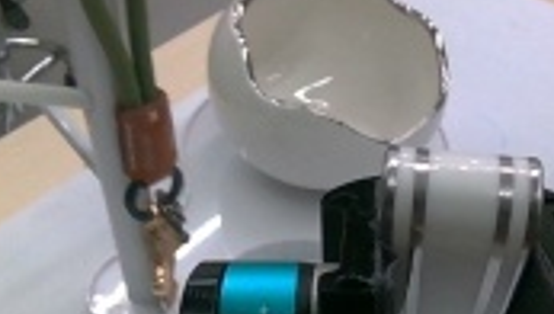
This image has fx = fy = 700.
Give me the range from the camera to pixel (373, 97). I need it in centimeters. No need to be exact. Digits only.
44
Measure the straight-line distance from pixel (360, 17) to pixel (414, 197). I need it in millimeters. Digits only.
353
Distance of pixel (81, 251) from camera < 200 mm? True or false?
False.
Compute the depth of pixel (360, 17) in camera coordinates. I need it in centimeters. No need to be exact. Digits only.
43
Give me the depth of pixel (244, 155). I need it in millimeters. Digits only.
387
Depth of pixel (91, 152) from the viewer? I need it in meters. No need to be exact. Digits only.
0.30
